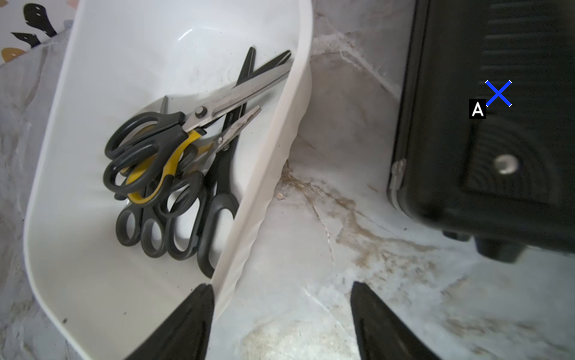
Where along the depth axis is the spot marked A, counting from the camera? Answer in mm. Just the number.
70
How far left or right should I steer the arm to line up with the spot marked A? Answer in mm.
right: 74
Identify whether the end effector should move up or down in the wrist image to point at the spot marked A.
up
